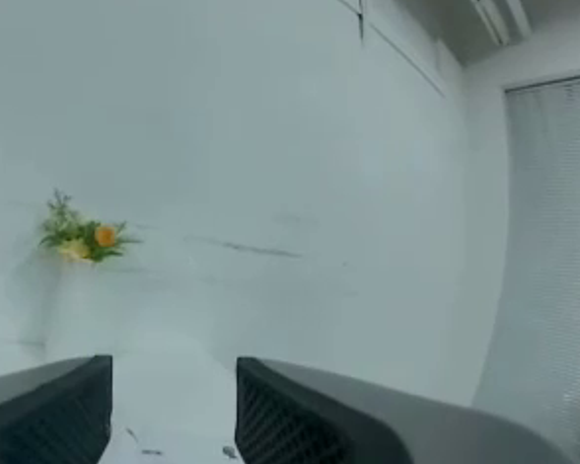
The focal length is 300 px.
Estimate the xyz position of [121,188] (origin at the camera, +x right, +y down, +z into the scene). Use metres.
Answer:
(-0.377, -0.099, 0.600)

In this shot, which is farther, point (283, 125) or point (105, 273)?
point (283, 125)

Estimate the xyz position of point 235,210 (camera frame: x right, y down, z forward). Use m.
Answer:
(-0.146, -0.059, 0.822)

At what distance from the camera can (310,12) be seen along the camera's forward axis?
3.387ft

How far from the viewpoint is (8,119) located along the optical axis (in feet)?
1.338

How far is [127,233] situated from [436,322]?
1.848 metres

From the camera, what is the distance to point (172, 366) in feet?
2.148

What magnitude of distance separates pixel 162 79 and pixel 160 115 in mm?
99

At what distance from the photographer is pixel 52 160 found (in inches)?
19.11

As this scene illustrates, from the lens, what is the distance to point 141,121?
24.43 inches

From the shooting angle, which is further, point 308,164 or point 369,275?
point 369,275

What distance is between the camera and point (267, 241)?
0.906 m

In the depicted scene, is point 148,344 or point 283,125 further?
point 283,125

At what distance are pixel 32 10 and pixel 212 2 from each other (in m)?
0.520

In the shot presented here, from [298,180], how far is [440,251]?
119.4 centimetres

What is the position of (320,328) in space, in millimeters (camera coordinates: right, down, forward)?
(118, 341, 1103)

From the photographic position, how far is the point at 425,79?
5.533ft

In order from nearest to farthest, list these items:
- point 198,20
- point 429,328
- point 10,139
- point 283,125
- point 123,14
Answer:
point 10,139
point 123,14
point 198,20
point 283,125
point 429,328

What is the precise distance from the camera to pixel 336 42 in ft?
3.692

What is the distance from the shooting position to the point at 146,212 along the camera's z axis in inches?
25.49

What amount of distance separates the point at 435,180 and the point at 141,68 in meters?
1.588

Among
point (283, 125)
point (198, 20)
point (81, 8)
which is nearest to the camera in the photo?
point (81, 8)

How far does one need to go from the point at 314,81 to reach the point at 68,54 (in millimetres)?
809
